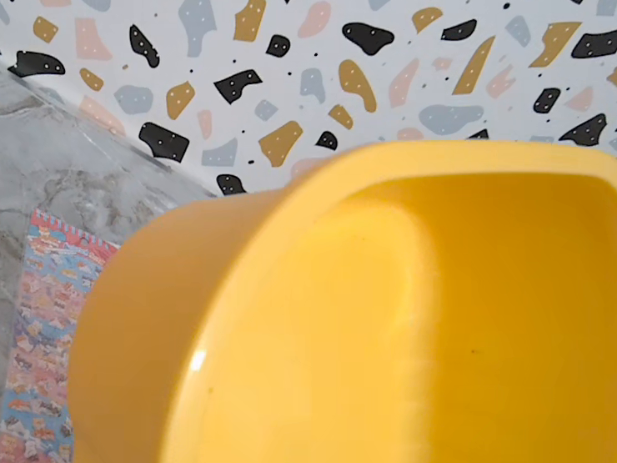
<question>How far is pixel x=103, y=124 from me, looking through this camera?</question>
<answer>55.5 centimeters.</answer>
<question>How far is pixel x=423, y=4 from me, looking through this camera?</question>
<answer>56.6 centimeters.</answer>
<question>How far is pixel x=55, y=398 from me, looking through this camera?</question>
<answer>32.0 centimeters.</answer>
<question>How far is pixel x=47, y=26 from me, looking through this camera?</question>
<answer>49.1 centimeters.</answer>
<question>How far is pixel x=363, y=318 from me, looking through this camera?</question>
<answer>19.0 centimeters.</answer>
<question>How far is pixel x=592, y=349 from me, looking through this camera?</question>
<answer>18.4 centimeters.</answer>
